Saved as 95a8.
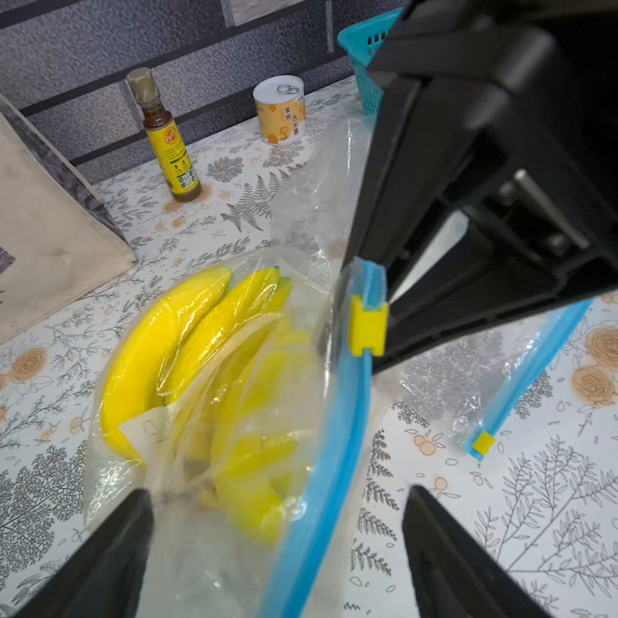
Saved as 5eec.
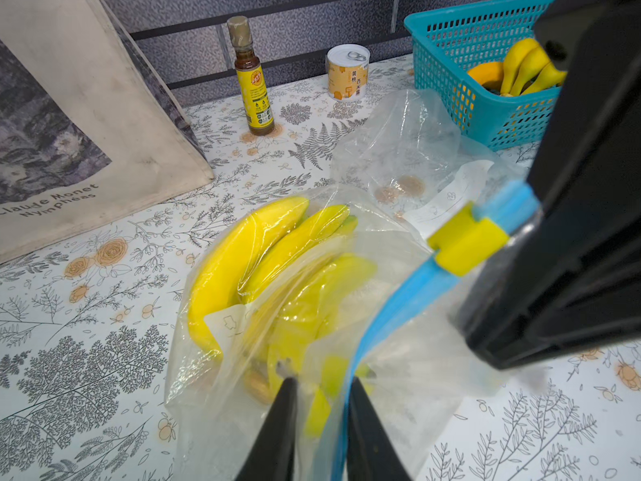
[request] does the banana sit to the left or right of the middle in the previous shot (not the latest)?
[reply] left
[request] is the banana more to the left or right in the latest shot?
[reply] right
